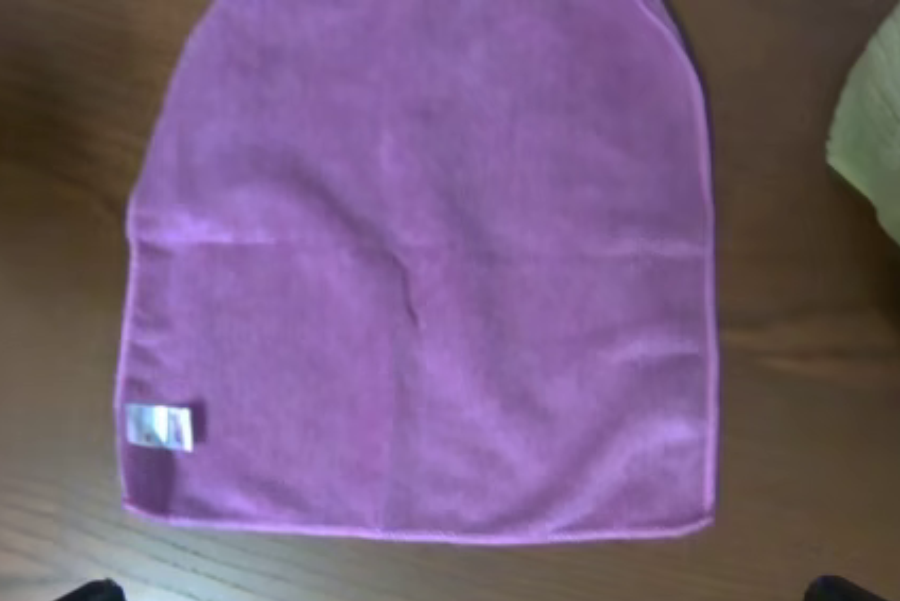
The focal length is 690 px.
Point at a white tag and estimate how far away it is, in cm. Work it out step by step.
Position in the image: (162, 427)
Edge pixels: (126, 427), (192, 427)
Size in the image = 192 - 126 = 66 px
True size ≈ 3.4 cm
Distance = focal length · true size / size in the image = 690 · 3.4 / 66 = 35.5 cm
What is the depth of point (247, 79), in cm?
36.3
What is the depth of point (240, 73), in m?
0.364
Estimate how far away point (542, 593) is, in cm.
33.7
